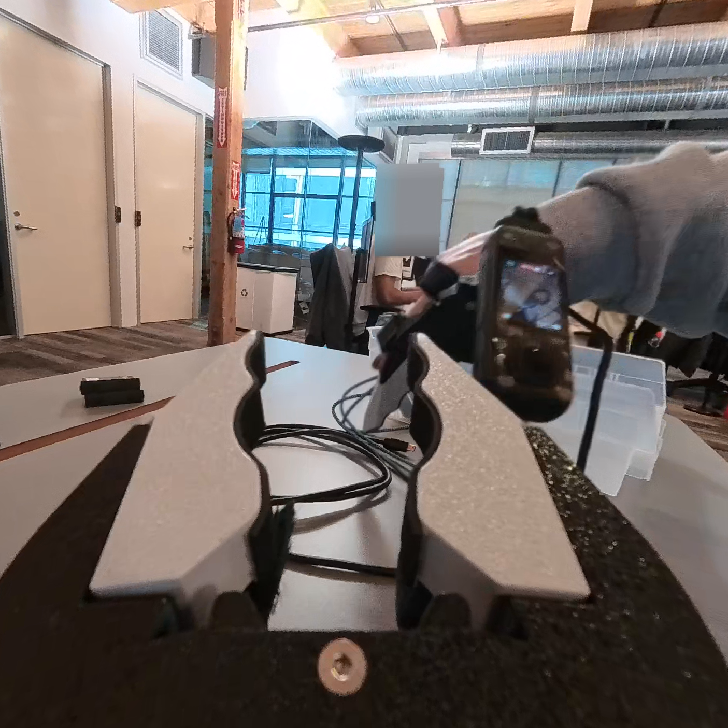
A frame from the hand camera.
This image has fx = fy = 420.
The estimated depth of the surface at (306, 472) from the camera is 345 millimeters.
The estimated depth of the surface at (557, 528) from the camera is 72 millimeters.
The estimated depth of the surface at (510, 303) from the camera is 214 millimeters.
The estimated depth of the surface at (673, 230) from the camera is 265 millimeters.
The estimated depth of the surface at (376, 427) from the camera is 340 millimeters.
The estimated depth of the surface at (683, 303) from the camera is 286 millimeters.
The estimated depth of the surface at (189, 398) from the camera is 97 millimeters.
